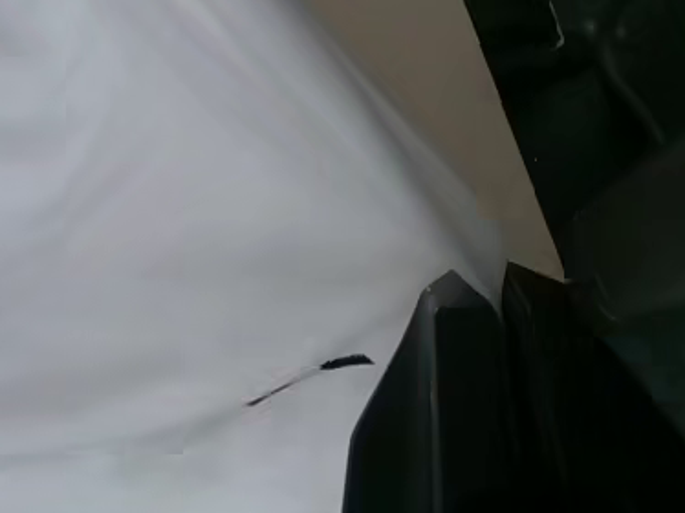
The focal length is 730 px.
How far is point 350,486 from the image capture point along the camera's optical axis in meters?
0.066

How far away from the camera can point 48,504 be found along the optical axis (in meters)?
0.201

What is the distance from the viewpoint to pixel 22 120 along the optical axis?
20.0 cm

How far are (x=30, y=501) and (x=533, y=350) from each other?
6.90 inches

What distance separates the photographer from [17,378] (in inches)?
7.86

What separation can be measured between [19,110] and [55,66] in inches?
0.65

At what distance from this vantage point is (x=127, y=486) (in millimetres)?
193

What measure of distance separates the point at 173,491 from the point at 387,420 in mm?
134

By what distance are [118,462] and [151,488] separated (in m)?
0.011

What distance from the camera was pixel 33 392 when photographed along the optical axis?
0.197 metres

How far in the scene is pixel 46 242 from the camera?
0.651ft

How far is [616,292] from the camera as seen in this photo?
17.28 inches

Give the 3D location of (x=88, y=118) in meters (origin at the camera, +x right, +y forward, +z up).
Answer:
(-0.064, 0.190, 0.035)

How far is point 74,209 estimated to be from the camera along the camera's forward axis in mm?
195

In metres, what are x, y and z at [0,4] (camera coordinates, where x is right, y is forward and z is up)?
(-0.089, 0.199, 0.066)

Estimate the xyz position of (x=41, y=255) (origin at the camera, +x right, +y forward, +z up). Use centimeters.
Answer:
(-7.9, 19.9, 0.0)
